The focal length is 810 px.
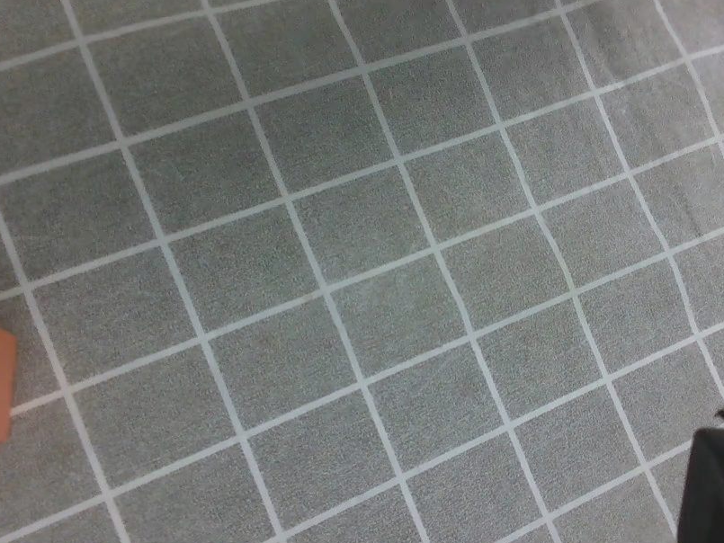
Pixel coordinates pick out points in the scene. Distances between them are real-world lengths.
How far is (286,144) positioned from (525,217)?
10.3 cm

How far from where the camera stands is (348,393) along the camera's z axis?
31.2cm

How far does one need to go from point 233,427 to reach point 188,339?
3.6cm

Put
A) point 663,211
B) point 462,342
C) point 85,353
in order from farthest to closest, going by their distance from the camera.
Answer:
point 663,211 → point 462,342 → point 85,353

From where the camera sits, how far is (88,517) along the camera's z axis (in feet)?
0.945

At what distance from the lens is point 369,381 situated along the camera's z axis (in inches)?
12.36

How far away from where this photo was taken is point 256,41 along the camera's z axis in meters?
0.328

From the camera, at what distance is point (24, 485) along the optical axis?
0.286 metres

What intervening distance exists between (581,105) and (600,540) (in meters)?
0.184

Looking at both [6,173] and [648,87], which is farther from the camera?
[648,87]

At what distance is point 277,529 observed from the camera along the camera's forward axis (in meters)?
0.299

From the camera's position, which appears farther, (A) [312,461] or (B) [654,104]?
(B) [654,104]

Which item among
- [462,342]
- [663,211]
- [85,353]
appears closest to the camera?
[85,353]

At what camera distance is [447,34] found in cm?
34.5

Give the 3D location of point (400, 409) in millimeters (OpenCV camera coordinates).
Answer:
(15, 54, 314)

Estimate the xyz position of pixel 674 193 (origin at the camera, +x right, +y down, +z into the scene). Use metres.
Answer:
(0.138, -0.035, 0.352)

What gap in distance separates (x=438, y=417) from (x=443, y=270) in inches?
2.33

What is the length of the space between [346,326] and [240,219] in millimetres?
58

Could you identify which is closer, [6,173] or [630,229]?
[6,173]

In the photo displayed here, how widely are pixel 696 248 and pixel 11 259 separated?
0.276 m

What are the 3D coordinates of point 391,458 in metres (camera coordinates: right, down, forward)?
(0.011, 0.072, 0.311)

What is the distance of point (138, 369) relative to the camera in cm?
29.9

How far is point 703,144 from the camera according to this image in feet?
1.179
